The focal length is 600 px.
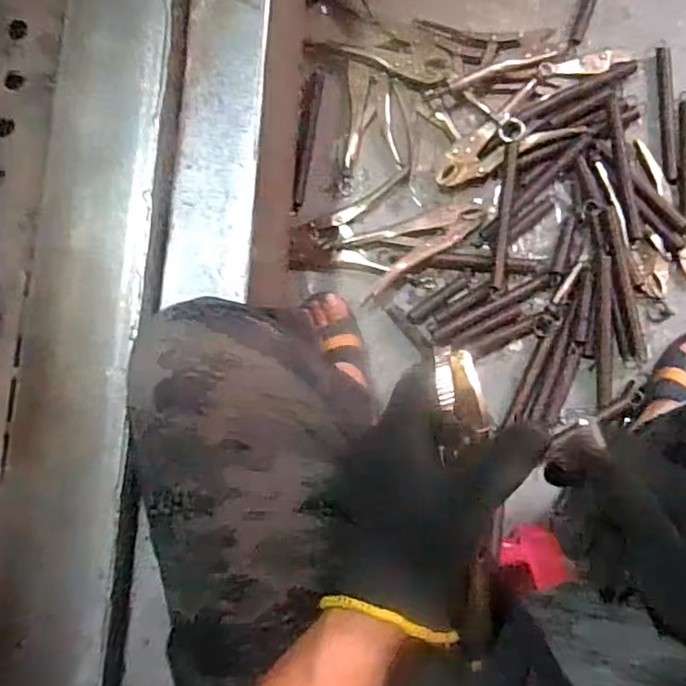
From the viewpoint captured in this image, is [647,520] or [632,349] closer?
[647,520]

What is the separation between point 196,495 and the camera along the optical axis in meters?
0.35

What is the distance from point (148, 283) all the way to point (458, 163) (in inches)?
17.99

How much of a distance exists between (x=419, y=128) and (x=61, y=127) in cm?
46.3

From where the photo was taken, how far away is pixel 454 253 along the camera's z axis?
32.10 inches

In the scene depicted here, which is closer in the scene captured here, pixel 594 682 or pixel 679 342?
pixel 594 682

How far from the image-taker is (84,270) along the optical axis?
0.56m

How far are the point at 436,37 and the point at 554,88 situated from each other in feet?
0.60

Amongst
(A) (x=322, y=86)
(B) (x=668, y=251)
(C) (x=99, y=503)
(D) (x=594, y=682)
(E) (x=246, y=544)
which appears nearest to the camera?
(E) (x=246, y=544)

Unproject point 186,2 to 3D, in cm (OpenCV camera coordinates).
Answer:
(-15.4, -34.4, 60.5)

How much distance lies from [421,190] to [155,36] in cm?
39.7

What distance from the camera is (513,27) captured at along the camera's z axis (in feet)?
2.79

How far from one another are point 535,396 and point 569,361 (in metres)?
0.07

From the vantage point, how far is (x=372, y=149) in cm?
84.7

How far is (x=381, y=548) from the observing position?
0.37 meters

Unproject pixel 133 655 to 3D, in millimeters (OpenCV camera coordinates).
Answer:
(-175, 265, 558)

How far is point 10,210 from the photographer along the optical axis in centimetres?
58.2

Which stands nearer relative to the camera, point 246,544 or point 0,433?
point 246,544

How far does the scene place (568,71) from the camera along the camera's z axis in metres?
0.81

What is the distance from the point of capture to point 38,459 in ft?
1.80

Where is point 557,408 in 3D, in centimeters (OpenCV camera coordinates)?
(29.0, 8.5, 79.2)

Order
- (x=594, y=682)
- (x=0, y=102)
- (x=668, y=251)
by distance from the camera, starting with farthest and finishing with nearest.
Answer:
(x=668, y=251) → (x=0, y=102) → (x=594, y=682)

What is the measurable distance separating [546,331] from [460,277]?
0.14 metres
